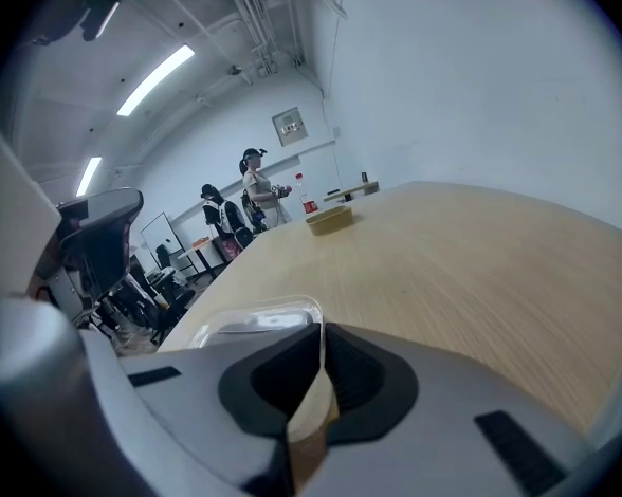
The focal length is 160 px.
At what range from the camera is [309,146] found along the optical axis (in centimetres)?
243.5

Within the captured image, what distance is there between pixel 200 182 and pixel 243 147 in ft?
3.673

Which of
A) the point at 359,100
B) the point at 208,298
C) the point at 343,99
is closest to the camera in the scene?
the point at 208,298

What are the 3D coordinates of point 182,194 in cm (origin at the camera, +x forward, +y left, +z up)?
(273.4, 268.9, 109.6)

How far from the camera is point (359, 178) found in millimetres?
2151

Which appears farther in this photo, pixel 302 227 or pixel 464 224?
pixel 302 227

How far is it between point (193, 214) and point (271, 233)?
3.173 metres

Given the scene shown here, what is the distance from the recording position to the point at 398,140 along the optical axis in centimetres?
84.1

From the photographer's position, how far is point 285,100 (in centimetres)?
206.6

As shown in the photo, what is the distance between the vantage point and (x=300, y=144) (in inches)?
95.26

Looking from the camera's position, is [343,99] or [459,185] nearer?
[459,185]

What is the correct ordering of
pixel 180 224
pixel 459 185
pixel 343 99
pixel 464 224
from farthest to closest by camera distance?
1. pixel 180 224
2. pixel 343 99
3. pixel 459 185
4. pixel 464 224

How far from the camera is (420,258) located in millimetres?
236

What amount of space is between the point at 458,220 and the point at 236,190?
328.4cm

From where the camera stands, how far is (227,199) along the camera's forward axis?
2.903 metres

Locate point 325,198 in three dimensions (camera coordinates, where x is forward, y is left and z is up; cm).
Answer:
(170.1, -15.5, 55.7)

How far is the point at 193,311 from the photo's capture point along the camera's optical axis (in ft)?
1.178

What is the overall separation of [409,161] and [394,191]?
13.51 inches

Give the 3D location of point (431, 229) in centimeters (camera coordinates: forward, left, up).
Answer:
(29.6, -26.5, 3.9)

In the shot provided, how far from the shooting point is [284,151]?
248.1 cm

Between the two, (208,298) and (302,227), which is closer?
(208,298)

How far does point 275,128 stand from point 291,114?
357 mm

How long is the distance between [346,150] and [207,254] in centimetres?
353.8
